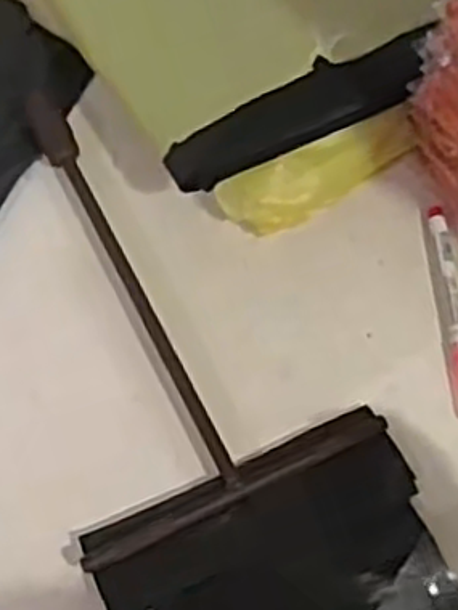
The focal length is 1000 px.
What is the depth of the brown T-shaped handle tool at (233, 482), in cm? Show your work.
Edges: (24, 100), (371, 437)
Actual span parallel to the image plane ≈ 29.2 cm
Span in the image = √((371 − 24)² + (437 − 100)²) = 484 px
Depth = focal length × actual span / span in the image = 1000 × 29.2 / 484 = 60.3 cm
